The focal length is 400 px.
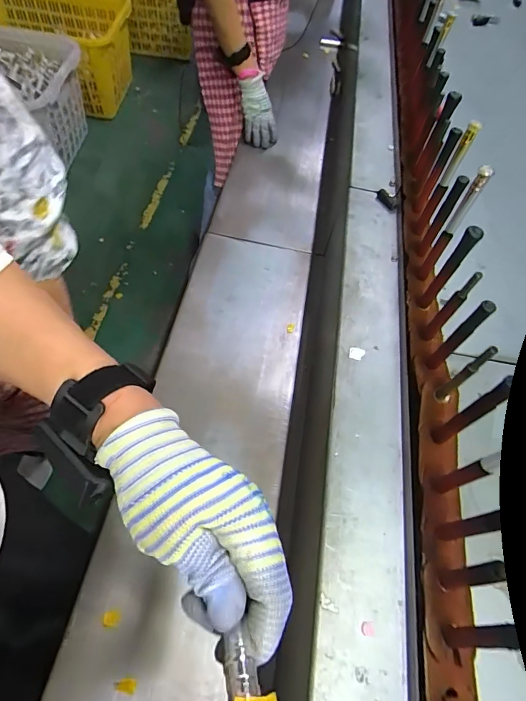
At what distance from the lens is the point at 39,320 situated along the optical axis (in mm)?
270

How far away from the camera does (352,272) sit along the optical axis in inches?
24.71

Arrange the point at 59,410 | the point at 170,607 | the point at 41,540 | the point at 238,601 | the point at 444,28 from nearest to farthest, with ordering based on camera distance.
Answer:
the point at 238,601
the point at 59,410
the point at 41,540
the point at 444,28
the point at 170,607

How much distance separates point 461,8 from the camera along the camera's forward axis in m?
1.22

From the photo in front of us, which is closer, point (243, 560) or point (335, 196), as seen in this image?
point (243, 560)

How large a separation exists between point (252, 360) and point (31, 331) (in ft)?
1.64

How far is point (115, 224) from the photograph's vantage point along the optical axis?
5.768ft

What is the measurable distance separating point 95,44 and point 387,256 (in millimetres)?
1918

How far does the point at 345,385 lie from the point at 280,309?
320mm

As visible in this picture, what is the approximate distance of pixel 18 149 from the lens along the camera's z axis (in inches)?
16.14

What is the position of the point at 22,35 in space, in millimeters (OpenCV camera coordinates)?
(-981, -1285, 1645)

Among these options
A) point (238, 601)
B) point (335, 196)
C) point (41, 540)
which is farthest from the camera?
point (335, 196)

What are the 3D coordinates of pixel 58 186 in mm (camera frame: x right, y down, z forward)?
(-234, -187, 461)

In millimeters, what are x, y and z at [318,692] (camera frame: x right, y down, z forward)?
(50, 307, 361)

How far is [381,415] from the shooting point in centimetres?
50.9

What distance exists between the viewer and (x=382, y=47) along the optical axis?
1.04 meters

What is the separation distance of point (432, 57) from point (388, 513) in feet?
2.60

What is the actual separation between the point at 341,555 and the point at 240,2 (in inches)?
45.77

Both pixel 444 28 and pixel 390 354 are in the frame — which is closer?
pixel 390 354

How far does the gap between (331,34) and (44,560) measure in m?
1.66

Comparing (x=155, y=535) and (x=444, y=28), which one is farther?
(x=444, y=28)

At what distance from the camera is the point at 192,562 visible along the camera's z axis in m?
0.22

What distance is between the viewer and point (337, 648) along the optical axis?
38.1cm
